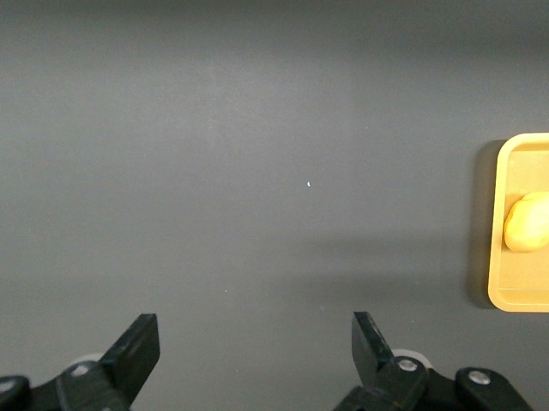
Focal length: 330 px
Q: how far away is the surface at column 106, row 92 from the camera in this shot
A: Approx. 0.508 m.
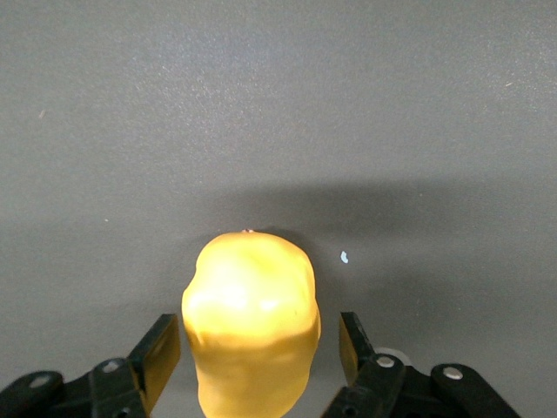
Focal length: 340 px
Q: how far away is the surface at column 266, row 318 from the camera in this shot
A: Approx. 0.126 m.
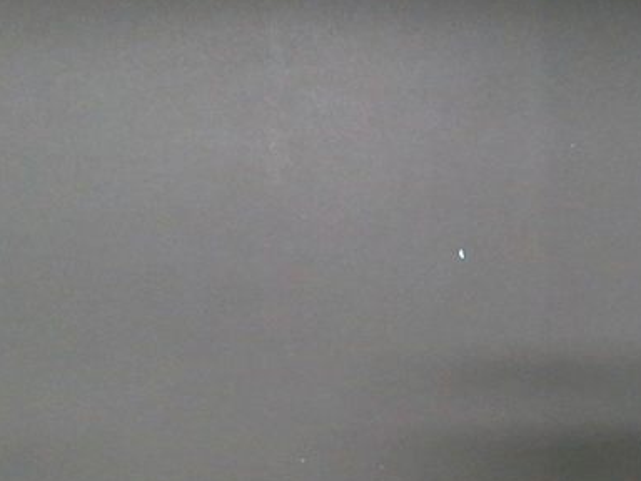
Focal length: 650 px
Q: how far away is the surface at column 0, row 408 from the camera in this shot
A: Approx. 0.583 m.
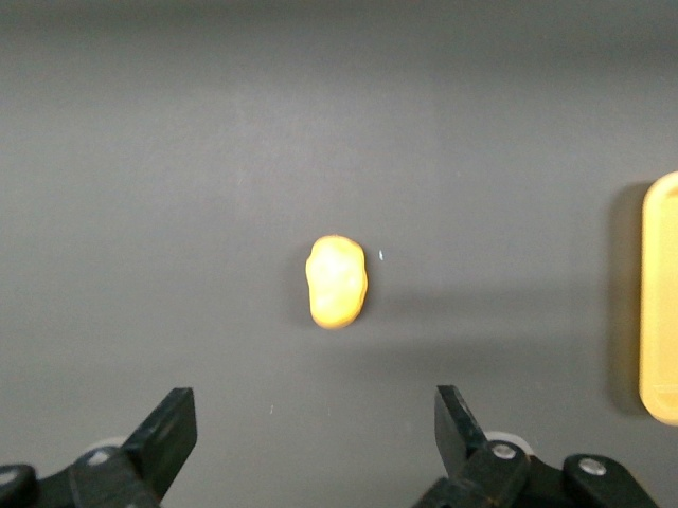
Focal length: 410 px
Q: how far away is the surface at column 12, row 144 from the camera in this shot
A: Approx. 0.448 m.
